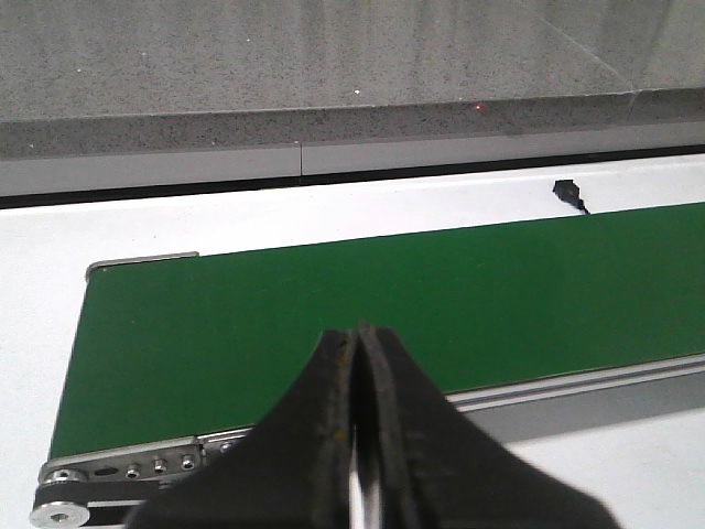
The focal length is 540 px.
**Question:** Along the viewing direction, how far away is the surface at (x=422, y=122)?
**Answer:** 578 mm

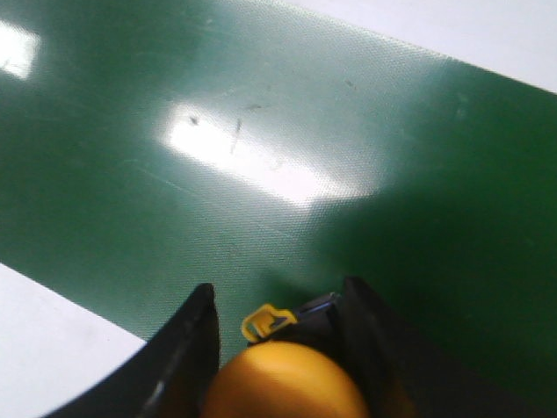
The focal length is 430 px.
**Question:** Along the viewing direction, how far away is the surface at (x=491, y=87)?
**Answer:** 155 mm

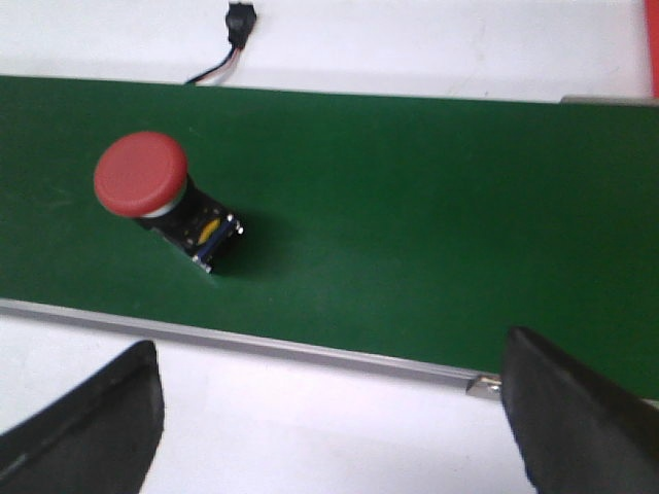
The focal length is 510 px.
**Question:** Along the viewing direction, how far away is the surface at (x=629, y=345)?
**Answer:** 222 mm

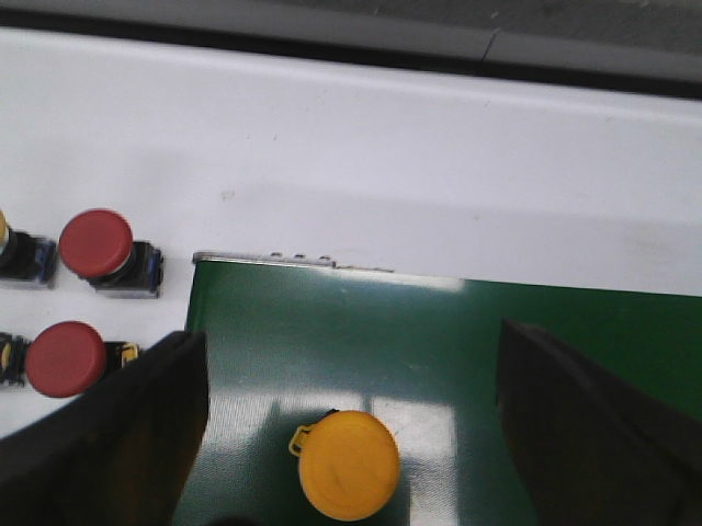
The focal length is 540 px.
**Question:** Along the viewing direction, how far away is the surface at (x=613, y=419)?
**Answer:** 79 mm

